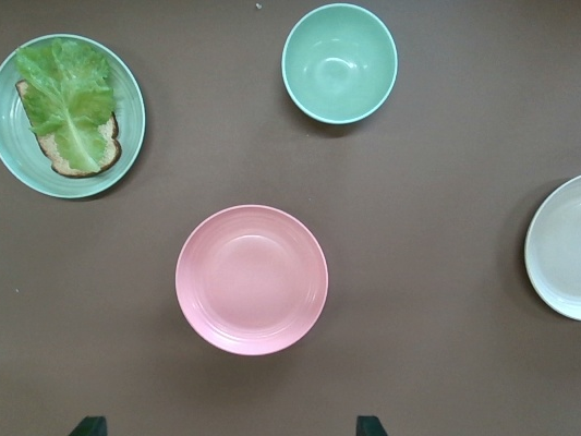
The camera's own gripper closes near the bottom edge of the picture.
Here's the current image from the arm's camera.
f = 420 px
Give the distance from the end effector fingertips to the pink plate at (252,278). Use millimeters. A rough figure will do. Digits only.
408
